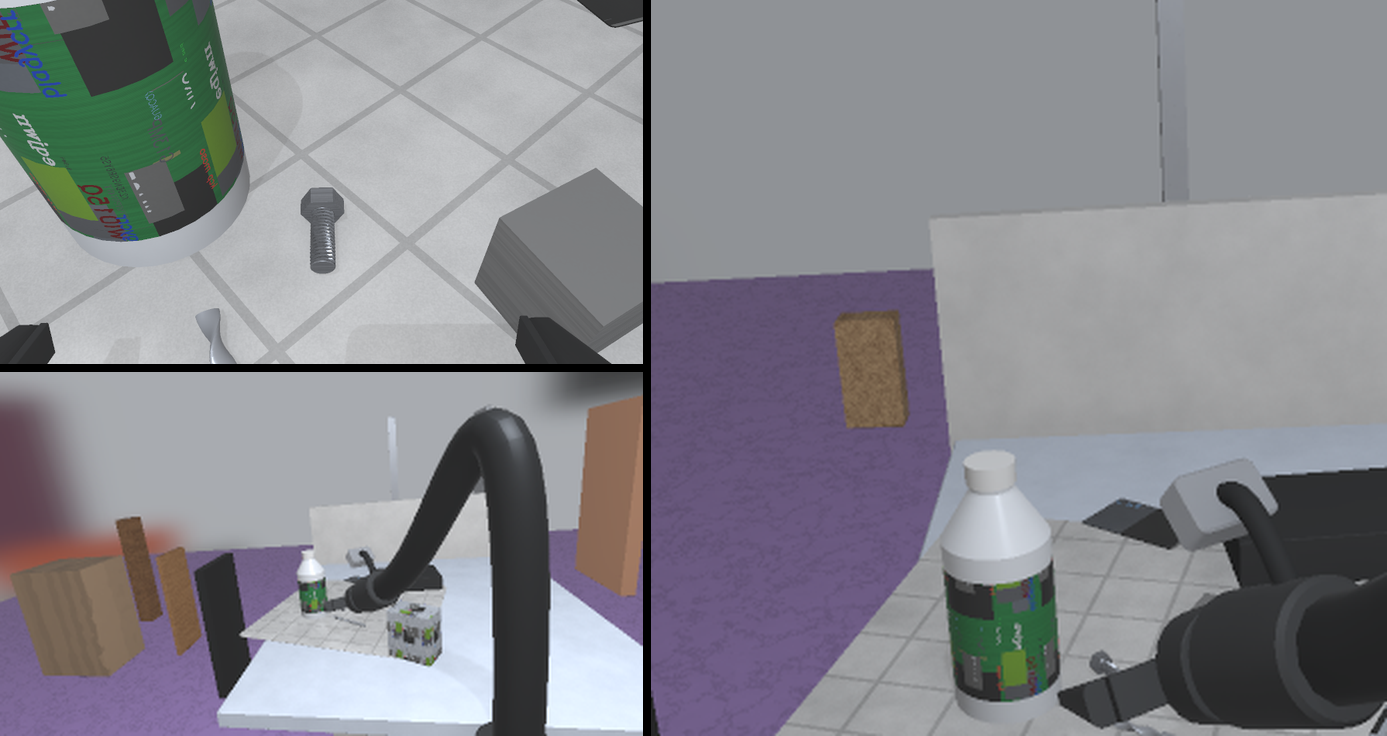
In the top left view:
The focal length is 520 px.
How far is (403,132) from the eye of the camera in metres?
0.202

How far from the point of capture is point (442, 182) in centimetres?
18.6

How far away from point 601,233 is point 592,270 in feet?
0.039

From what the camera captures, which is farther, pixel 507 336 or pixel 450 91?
pixel 450 91

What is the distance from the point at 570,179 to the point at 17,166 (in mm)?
204

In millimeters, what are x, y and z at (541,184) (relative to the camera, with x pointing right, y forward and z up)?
(78, 184, -1)

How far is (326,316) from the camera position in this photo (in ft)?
0.507

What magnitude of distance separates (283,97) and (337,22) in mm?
59

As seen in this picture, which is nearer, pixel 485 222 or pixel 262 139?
pixel 485 222

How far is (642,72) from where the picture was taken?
0.724 feet

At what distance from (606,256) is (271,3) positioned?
20.1 cm

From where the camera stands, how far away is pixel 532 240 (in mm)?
129

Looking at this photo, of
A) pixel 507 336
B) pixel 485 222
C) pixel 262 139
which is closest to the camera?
pixel 507 336

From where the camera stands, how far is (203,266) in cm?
16.7

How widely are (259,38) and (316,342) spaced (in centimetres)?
15.2

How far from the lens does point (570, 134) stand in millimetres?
199

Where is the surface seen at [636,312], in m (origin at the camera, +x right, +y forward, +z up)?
(0.076, 0.125, -0.031)

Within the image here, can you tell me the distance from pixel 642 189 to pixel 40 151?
18.8 cm

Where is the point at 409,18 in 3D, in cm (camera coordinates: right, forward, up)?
(4.2, 25.2, 7.9)

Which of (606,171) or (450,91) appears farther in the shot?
(450,91)

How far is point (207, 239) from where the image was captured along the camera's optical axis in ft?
0.557

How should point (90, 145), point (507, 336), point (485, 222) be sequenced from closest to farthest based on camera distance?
point (90, 145), point (507, 336), point (485, 222)

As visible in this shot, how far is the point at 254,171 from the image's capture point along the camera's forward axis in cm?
19.2
